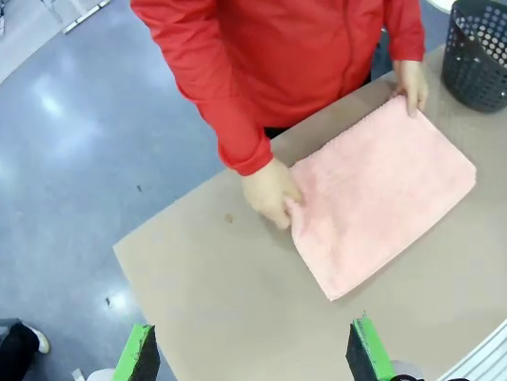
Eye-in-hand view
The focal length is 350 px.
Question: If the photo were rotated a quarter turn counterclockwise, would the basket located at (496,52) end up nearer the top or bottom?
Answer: top

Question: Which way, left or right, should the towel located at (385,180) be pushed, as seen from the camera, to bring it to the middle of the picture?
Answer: left

